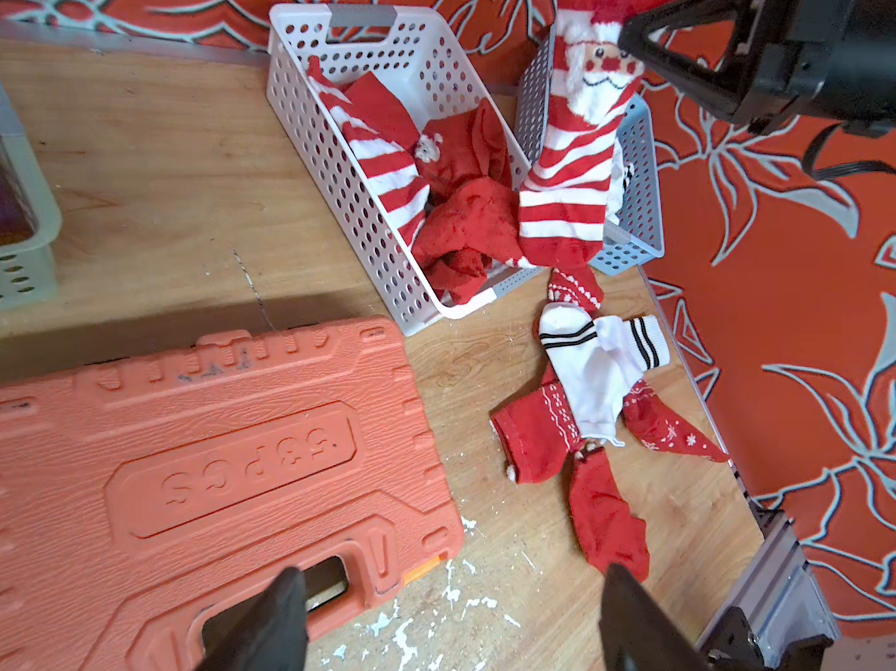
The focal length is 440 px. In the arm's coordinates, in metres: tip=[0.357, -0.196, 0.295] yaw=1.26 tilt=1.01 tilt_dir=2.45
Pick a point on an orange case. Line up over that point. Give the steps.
Orange case: at (168, 475)
Spot straight below the gripper: (253, 569)
Offset right in the image ≈ -0.063 m
Offset up in the image ≈ 0.048 m
Image right, in the arm's axes = (cos(yaw), sin(yaw)) = (cos(1.26), sin(1.26)) = (0.306, 0.952)
Image up, in the arm's axes = (-sin(yaw), cos(yaw)) = (-0.952, 0.306)
Move = offset right · image right + offset up · image up = -0.063 · (0.306, 0.952) + 0.048 · (-0.952, 0.306) = (-0.065, -0.045) m
Goal = tip + move = (0.357, -0.196) + (-0.065, -0.045) = (0.292, -0.241) m
Length of the move = √((-0.065)² + (-0.045)²) = 0.079 m
Lined up before moving (within 0.02 m)? 0.079 ≥ 0.02, so no
